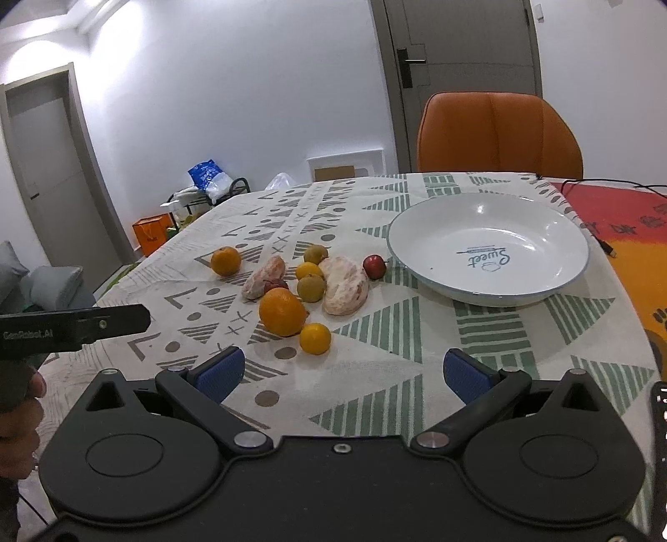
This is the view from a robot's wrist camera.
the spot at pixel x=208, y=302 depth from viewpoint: 0.33 metres
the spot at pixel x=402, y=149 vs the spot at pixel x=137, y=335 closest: the spot at pixel x=137, y=335
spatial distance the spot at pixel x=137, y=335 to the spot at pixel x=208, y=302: 0.10 metres
